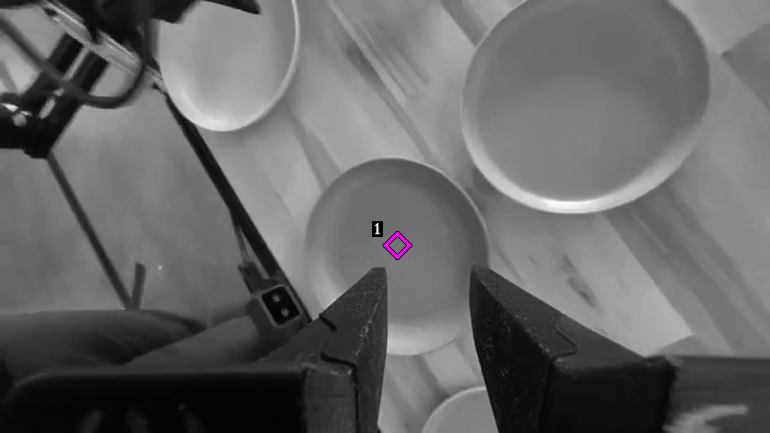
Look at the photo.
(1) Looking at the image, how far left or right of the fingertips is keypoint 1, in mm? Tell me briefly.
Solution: 5 mm left to line up with keypoint 1.
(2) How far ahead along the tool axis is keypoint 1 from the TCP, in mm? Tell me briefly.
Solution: Something like 271 mm.
